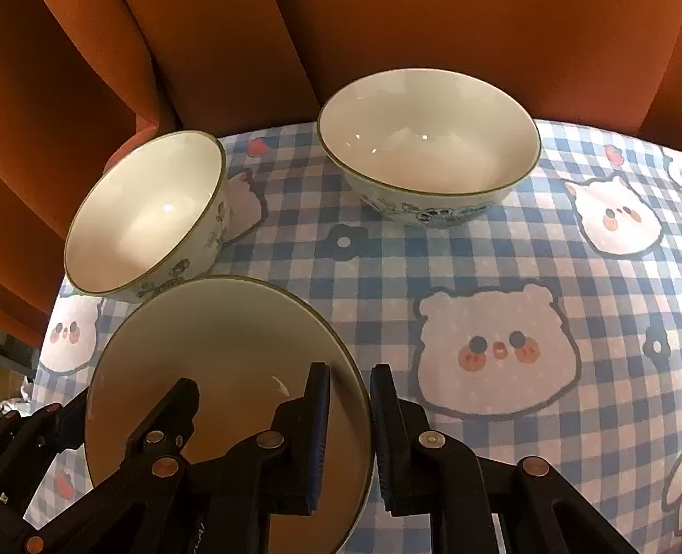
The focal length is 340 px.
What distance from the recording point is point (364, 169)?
0.201m

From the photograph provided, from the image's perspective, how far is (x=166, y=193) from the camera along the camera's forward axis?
0.219m

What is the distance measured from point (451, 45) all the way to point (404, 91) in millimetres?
72

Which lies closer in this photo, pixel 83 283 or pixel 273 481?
pixel 273 481

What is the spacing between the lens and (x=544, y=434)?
0.471 ft

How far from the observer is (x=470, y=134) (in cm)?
20.0

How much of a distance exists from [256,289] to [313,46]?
205 mm

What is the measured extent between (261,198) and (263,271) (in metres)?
0.066

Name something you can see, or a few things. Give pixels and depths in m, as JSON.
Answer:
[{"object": "checked tablecloth", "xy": [543, 254], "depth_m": 0.195}]

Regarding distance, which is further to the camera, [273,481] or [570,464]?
[570,464]

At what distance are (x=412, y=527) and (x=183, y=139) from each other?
0.878 ft

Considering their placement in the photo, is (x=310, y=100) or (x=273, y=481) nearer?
(x=273, y=481)

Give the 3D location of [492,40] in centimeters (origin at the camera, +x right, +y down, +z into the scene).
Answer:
(11.6, -18.6, 19.7)

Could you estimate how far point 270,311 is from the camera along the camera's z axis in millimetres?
129

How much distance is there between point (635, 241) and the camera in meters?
0.188

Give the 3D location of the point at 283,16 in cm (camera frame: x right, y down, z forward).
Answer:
(-4.3, -19.0, 19.0)

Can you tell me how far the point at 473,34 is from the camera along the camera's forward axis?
0.639 ft

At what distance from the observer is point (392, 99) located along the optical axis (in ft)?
0.660
